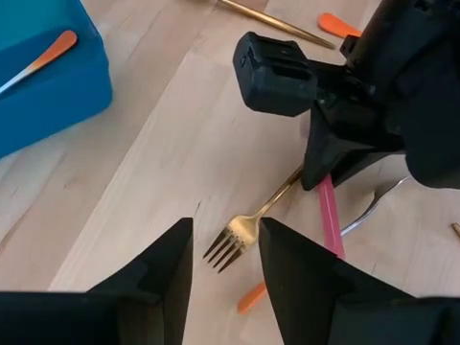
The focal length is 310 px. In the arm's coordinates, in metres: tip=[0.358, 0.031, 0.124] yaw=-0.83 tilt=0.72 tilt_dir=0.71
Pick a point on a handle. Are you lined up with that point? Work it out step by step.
Handle: at (328, 216)
Going straight down, the gripper lands at: (206, 264)
Offset right in the picture ≈ 0.088 m
Offset up in the picture ≈ 0.032 m
Picture right, in the arm's axes = (cos(yaw), sin(yaw)) = (cos(-0.83), sin(-0.83)) = (0.675, -0.738)
Picture up, in the arm's axes = (-sin(yaw), cos(yaw)) = (0.738, 0.675)
Move = offset right * picture right + offset up * picture up = 0.088 * (0.675, -0.738) + 0.032 * (0.738, 0.675) = (0.083, -0.043) m
Goal = tip + move = (0.358, 0.031) + (0.083, -0.043) = (0.441, -0.012) m
Length of the move = sqrt(0.083^2 + (-0.043)^2) = 0.093 m
Lined up (within 0.02 m)? 0.093 >= 0.02, so no
